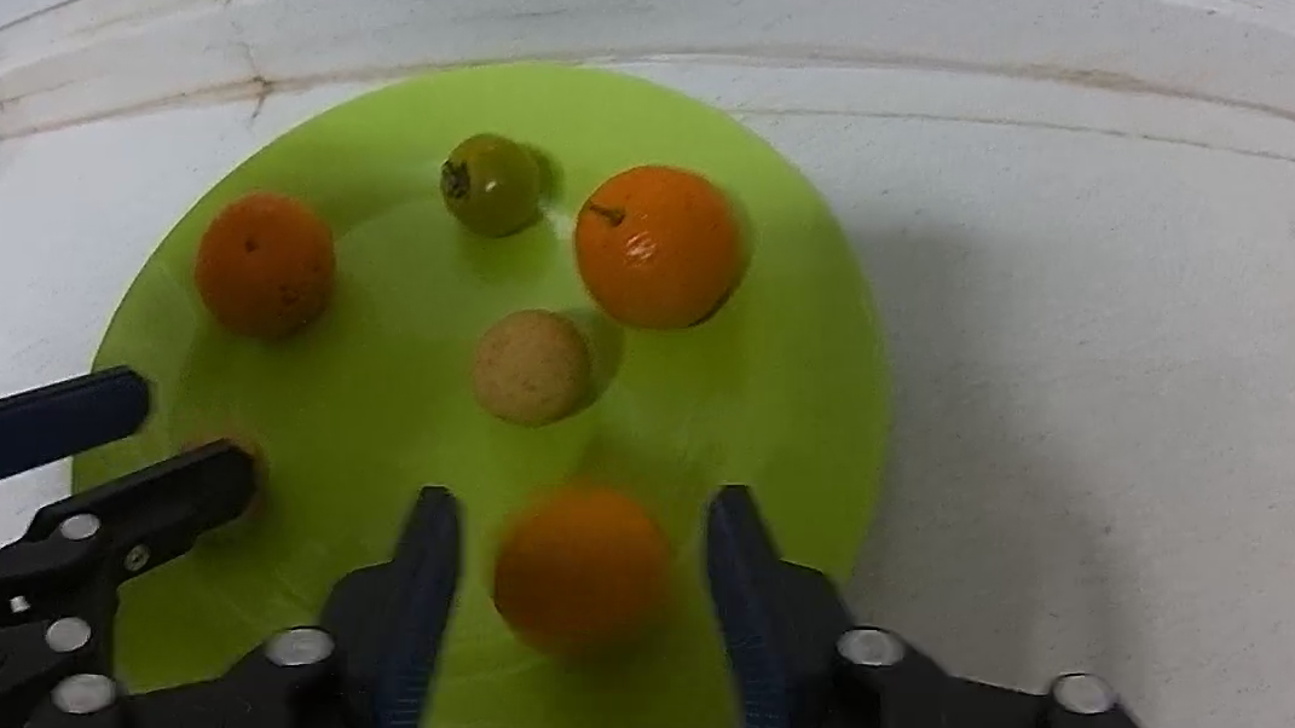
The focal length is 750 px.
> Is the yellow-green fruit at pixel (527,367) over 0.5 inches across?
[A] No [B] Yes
[B] Yes
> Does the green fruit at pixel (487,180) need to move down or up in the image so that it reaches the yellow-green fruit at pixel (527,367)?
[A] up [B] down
[B] down
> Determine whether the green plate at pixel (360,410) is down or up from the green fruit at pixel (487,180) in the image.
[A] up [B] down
[B] down
